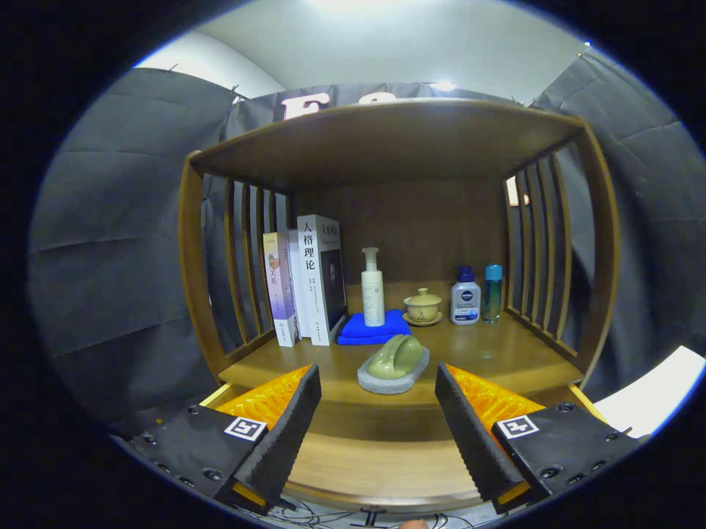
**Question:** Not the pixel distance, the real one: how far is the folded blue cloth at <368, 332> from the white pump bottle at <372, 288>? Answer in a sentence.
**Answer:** The segment joining the folded blue cloth at <368, 332> and the white pump bottle at <372, 288> has a length of 9.8 cm.

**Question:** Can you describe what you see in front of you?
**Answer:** I see a wooden shelf unit holding books, a few bottles, a folded cloth, a lidded cup on a saucer and a brush with a handle, with my two gripper fingers in front and dark sheets hung around it.

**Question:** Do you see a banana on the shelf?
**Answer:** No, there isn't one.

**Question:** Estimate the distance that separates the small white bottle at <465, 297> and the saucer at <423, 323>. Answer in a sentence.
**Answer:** The distance separating the small white bottle at <465, 297> and the saucer at <423, 323> is roughly 10.7 cm.

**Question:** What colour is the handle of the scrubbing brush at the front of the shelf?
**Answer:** The handle is green.

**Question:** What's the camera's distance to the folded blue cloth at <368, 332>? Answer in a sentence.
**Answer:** Relative to the camera, the folded blue cloth at <368, 332> sits at a depth of 42.0 cm.

